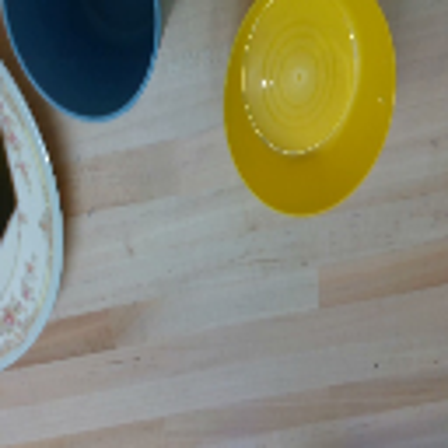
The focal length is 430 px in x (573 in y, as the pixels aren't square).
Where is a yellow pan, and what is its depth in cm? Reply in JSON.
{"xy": [309, 103], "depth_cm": 33.9}
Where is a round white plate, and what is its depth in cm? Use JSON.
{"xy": [33, 246], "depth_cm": 37.3}
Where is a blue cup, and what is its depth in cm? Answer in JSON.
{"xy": [92, 61], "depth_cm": 30.5}
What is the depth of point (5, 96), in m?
0.327
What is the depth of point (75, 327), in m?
0.401
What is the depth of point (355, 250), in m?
0.373
